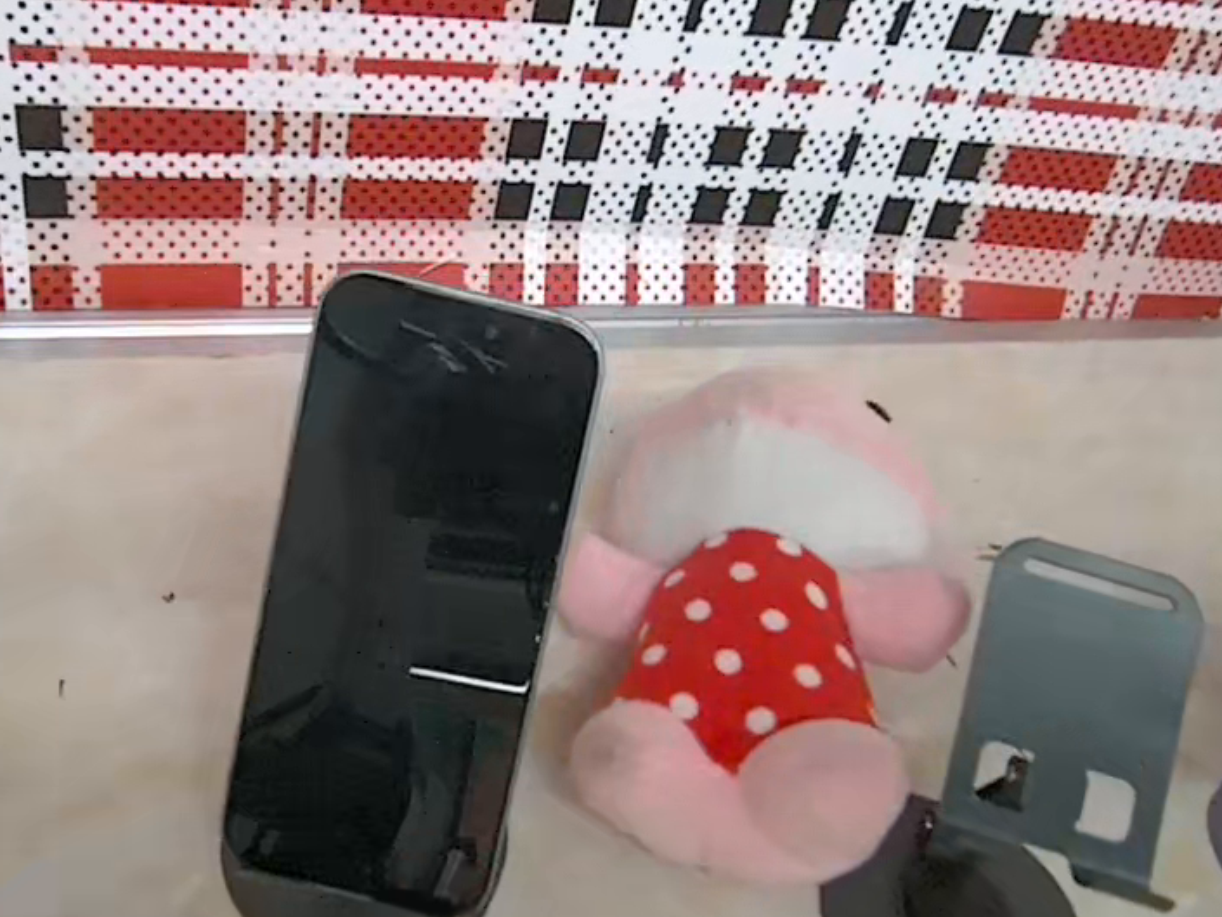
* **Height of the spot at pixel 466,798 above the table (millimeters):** 70
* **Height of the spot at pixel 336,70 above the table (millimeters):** 94
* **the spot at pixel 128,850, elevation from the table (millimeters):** 0
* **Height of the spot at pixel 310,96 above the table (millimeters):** 82
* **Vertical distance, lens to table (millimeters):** 323
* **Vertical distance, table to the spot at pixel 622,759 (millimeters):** 47
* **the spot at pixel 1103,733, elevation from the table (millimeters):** 84
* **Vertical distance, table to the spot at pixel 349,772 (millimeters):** 69
